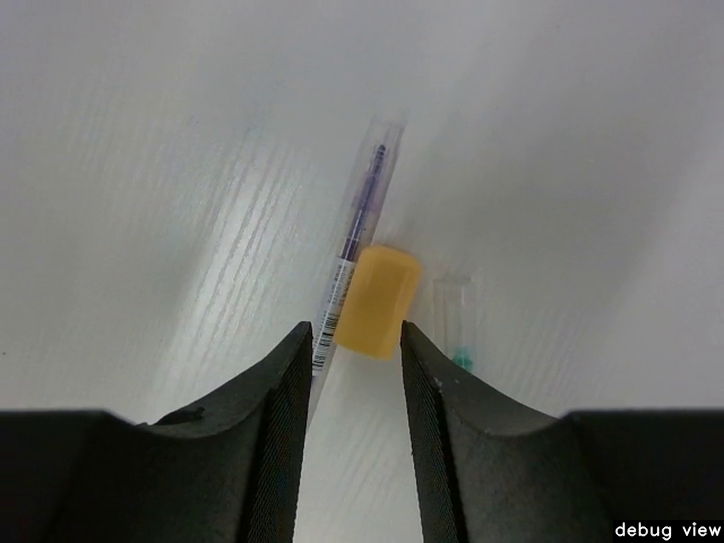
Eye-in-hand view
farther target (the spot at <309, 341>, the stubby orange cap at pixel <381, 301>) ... The stubby orange cap at pixel <381, 301>.
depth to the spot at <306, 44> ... 17cm.
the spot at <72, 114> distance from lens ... 17cm.
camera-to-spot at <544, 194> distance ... 17cm.
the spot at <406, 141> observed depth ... 17cm.
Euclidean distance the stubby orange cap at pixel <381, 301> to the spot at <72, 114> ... 14cm.
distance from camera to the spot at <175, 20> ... 17cm.
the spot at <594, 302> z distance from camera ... 18cm.
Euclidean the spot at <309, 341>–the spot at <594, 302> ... 12cm.
